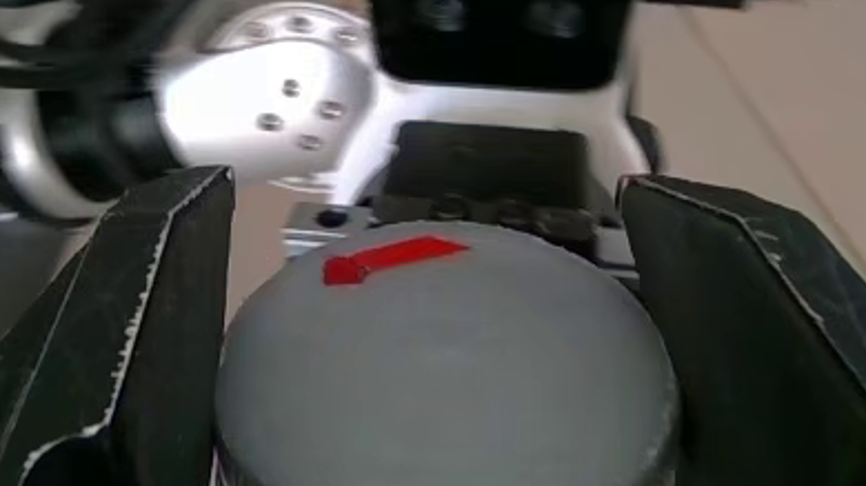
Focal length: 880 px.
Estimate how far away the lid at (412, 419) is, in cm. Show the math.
Physical span ≈ 4.3 cm
Endpoints: (216, 419), (678, 419)
Span in pixels = 678 − 216 = 462 px
Distance from the camera = focal length × physical span / span in pixels = 880 × 4.3 / 462 = 8.2 cm
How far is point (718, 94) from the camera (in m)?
0.579
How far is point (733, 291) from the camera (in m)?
0.077
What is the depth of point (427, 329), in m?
0.091
